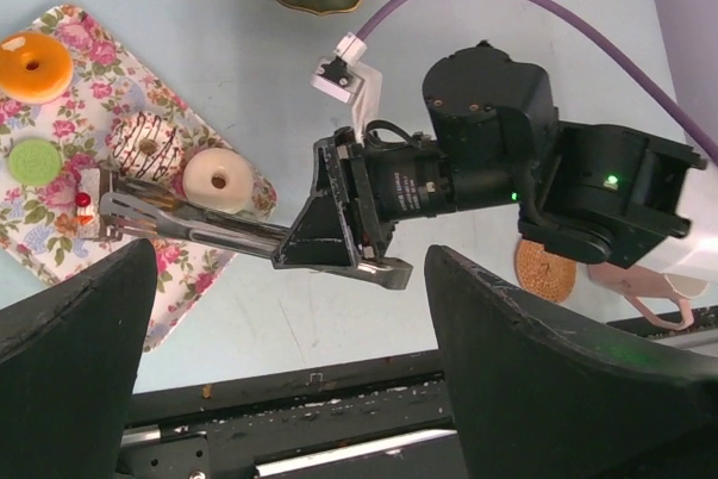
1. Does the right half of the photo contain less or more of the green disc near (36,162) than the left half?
less
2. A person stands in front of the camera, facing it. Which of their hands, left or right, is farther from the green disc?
left
